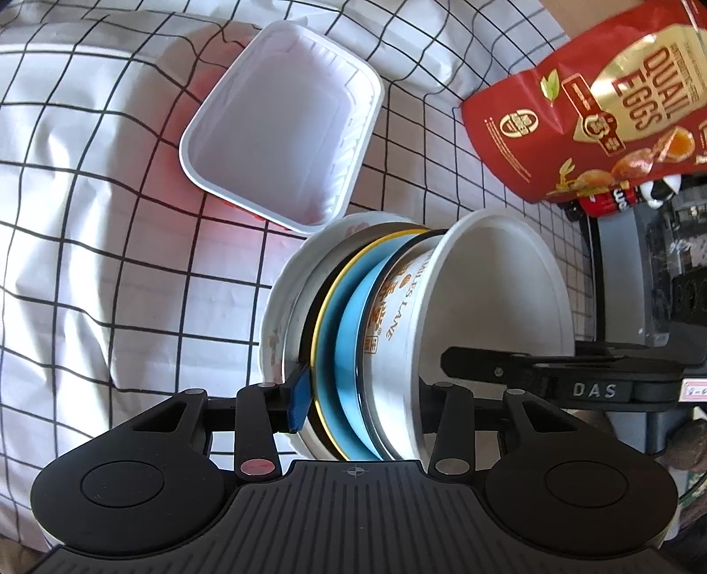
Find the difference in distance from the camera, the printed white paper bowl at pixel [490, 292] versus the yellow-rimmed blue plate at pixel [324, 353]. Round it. 5 centimetres.
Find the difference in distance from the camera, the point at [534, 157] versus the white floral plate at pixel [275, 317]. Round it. 14 centimetres.
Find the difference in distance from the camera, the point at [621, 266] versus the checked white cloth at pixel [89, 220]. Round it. 31 centimetres.
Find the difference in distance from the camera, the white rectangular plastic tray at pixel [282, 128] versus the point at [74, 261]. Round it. 10 centimetres.
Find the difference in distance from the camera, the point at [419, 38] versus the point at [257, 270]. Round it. 4 centimetres.
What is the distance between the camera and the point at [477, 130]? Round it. 34 centimetres.
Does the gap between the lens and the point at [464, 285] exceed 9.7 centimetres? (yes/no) Yes.
